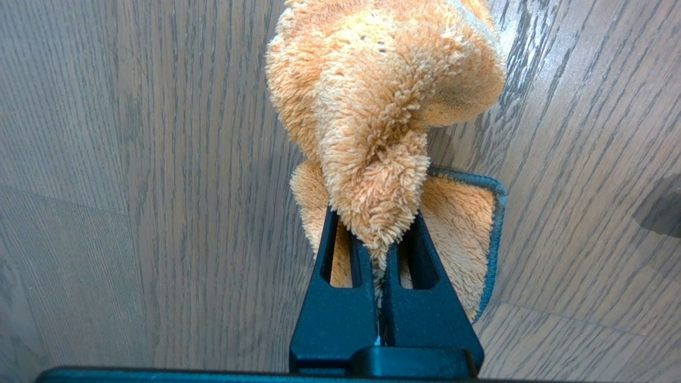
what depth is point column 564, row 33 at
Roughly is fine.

Around 0.17 m

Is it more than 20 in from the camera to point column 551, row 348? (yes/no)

No

